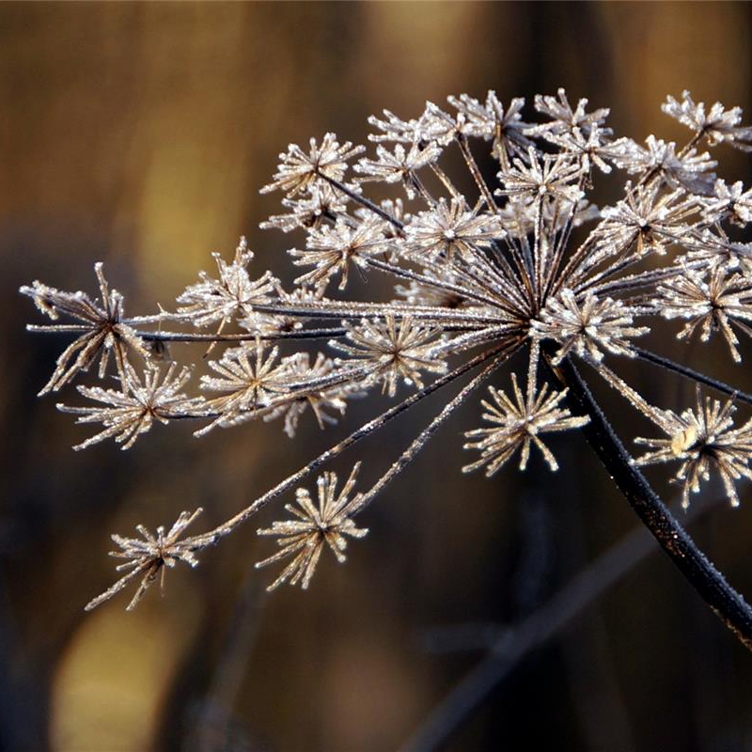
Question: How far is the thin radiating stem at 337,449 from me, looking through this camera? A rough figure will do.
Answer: That's 15 centimeters.

